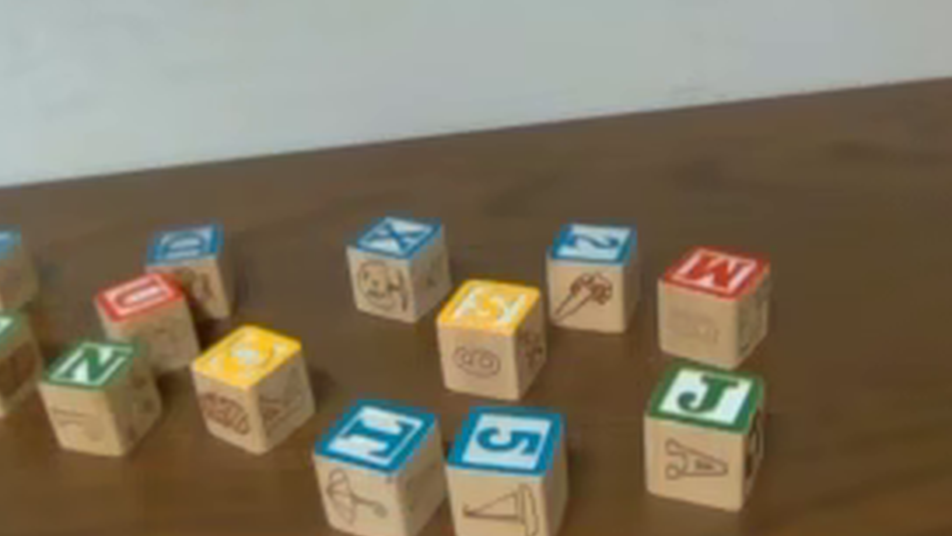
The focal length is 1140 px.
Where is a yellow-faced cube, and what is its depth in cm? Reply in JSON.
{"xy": [253, 383], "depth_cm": 38.5}
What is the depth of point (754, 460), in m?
0.348
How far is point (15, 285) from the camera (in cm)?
51.0
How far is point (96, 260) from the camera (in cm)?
54.8
